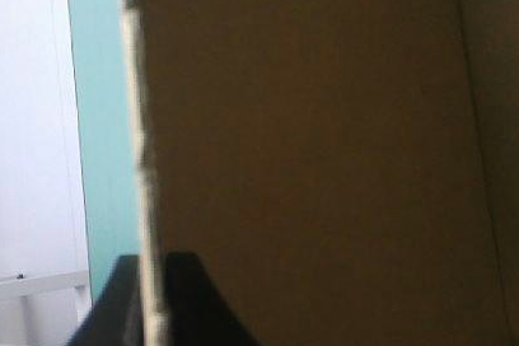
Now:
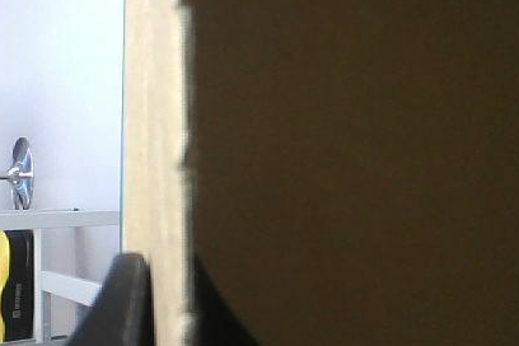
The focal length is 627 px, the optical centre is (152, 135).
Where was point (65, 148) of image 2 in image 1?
[3, 212]
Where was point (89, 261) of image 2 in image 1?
[39, 330]
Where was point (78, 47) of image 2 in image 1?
[8, 110]
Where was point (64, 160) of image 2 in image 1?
[3, 225]
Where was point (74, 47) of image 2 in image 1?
[4, 110]
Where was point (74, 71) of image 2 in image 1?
[6, 134]
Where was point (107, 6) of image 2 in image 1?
[35, 68]
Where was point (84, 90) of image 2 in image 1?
[19, 152]
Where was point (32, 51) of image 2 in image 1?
out of view
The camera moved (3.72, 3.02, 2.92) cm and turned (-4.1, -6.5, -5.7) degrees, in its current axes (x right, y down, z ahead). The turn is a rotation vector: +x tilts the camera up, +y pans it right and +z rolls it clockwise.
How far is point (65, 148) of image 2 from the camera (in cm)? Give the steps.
In image 1: (3, 212)
Lens distortion: small
Corrected for the turn = (3, 212) rotated by (4.1, 6.5, 5.7) degrees = (73, 154)
Shift in x = 73 − 65 = 8 px, too small to triangulate
Depth ≈ 288.6 cm
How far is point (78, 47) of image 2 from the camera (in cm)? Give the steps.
In image 1: (8, 110)
Lens distortion: small
Corrected for the turn = (8, 110) rotated by (4.1, 6.5, 5.7) degrees = (86, 55)
Shift in x = 86 − 78 = 8 px, too small to triangulate
Depth ≈ 280.8 cm
